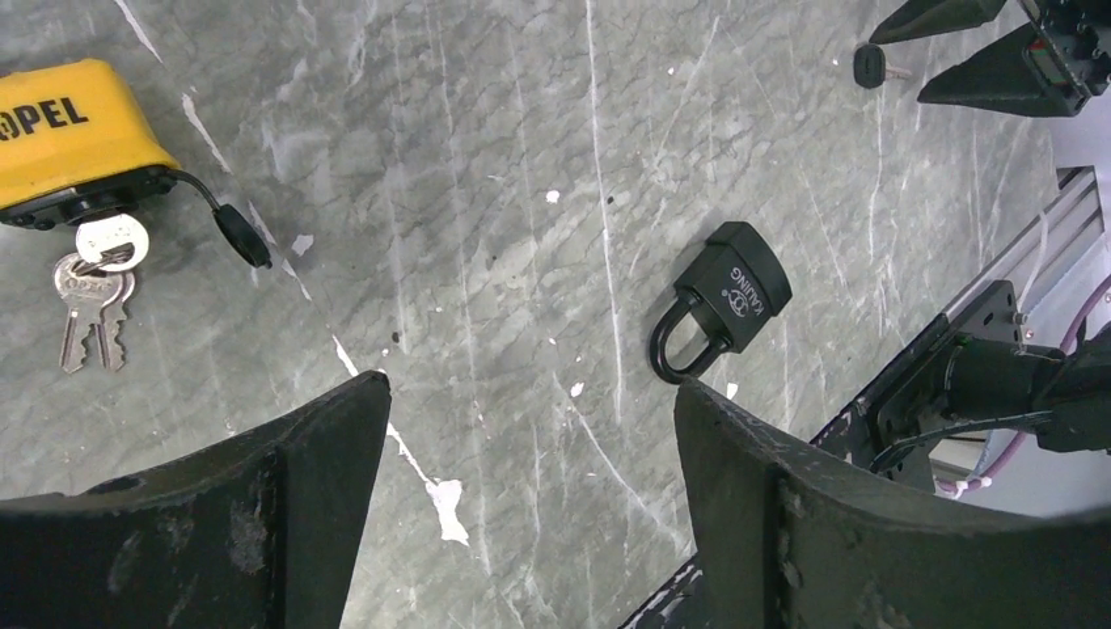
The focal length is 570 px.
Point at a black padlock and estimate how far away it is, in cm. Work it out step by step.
Pixel: (730, 287)
Edges: (654, 368), (769, 248)
Size in pixels = √((769 − 654)² + (368 − 248)²) = 166 px
True size ≈ 8.9 cm
Distance = focal length × true size ÷ size in pixels = 570 × 8.9 ÷ 166 = 30.6 cm
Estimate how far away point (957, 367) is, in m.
0.42
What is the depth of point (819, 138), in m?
0.35
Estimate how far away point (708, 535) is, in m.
0.12
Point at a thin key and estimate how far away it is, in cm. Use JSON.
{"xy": [113, 315], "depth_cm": 19.2}
